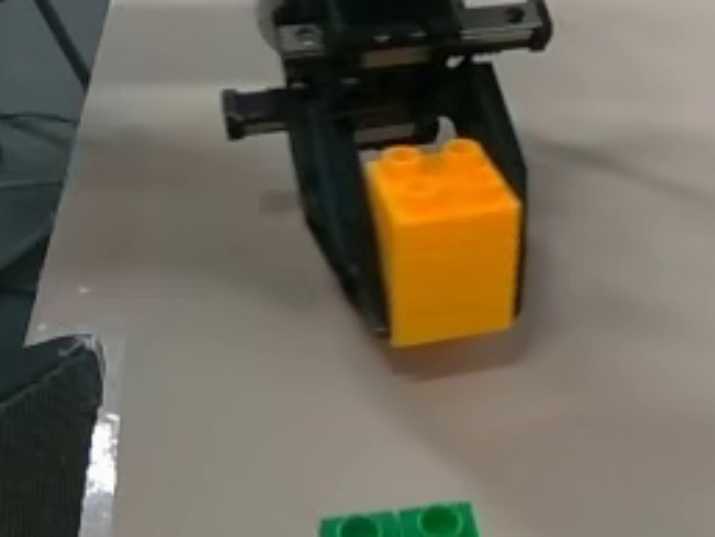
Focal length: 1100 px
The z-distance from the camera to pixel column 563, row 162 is 355 mm.
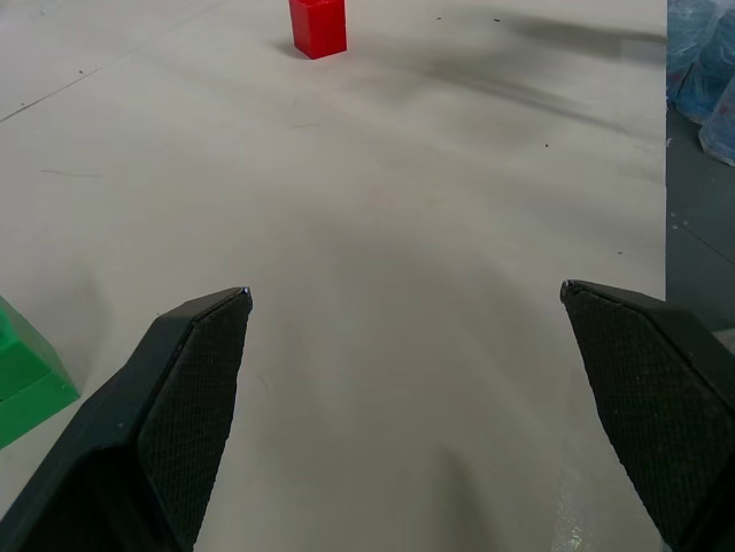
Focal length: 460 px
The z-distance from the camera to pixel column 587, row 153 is 251 mm.
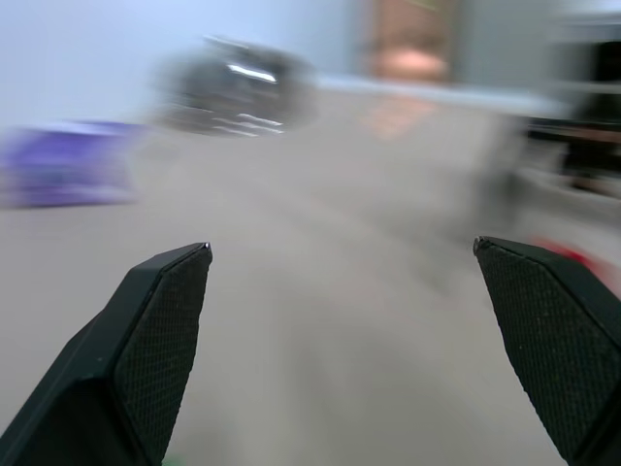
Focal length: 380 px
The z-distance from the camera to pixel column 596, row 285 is 68 mm.
